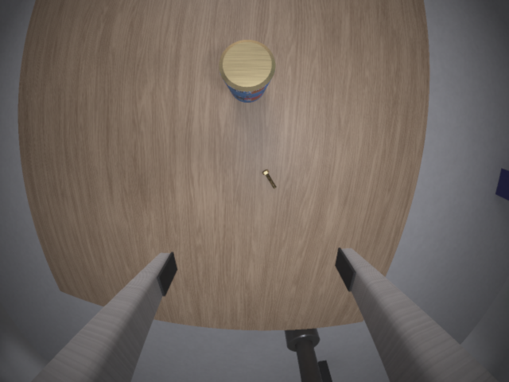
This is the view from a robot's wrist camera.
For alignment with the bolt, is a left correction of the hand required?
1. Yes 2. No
2. No
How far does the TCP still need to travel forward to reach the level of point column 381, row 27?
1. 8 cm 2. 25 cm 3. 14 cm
2. 25 cm
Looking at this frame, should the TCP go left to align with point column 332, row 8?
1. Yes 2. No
2. No
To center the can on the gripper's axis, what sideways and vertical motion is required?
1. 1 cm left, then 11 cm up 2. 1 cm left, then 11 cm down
1. 1 cm left, then 11 cm up
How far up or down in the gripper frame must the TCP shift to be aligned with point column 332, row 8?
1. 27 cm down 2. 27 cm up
2. 27 cm up
